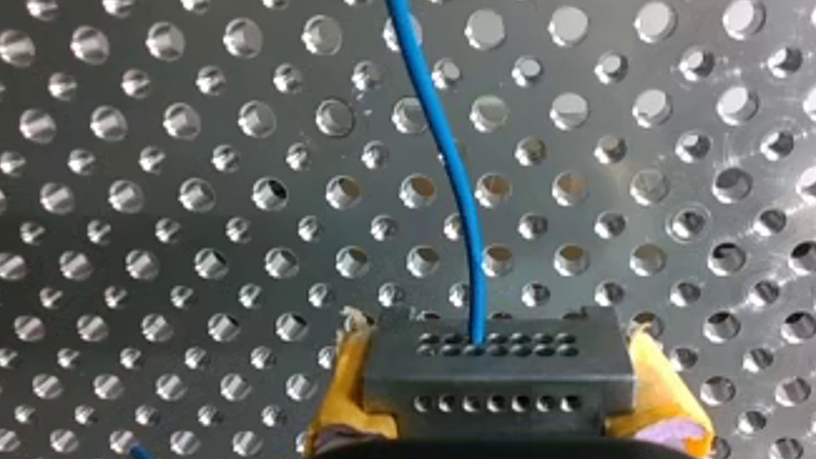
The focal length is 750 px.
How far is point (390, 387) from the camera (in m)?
0.115
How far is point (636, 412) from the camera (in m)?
0.114
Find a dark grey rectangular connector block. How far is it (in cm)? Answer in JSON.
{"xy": [531, 385], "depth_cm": 11.3}
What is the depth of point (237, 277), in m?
0.213
